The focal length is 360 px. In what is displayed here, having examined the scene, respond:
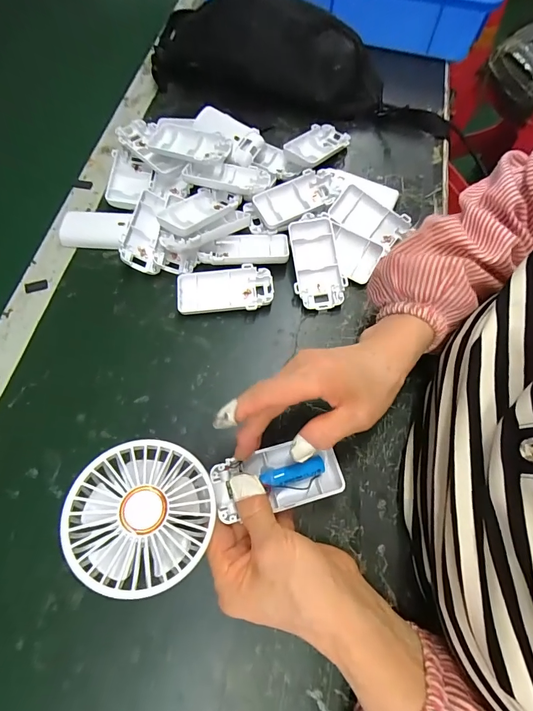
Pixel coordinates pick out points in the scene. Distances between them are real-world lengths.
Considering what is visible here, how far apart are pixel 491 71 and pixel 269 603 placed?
1.365m

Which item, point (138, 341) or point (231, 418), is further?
point (138, 341)

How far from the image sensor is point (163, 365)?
342 millimetres

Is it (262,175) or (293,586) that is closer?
(293,586)

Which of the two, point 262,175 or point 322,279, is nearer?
point 322,279

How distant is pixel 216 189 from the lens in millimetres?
406

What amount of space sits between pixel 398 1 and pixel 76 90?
2.908ft

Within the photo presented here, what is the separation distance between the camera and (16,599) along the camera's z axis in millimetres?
270

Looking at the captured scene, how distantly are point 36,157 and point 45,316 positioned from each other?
109.1 cm

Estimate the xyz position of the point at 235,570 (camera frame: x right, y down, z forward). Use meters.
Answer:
(-0.018, 0.130, 0.218)

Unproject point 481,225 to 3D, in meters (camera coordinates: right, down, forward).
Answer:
(0.167, -0.101, 0.282)

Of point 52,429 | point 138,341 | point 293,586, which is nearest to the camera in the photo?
point 293,586

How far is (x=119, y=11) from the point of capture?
2.570 ft

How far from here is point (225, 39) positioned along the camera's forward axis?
44.1 centimetres

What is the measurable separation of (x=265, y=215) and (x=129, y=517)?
33.4cm

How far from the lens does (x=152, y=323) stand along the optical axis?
36.1 cm

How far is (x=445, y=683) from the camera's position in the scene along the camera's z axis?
197 mm

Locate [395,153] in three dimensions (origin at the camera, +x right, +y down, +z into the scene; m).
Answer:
(0.162, -0.255, 0.455)

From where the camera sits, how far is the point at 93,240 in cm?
39.7

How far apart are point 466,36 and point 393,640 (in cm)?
70.9

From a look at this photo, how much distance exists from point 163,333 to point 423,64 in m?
0.575

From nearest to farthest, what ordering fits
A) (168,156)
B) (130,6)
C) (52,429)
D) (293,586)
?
1. (293,586)
2. (52,429)
3. (168,156)
4. (130,6)

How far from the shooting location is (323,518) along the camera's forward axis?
291 mm
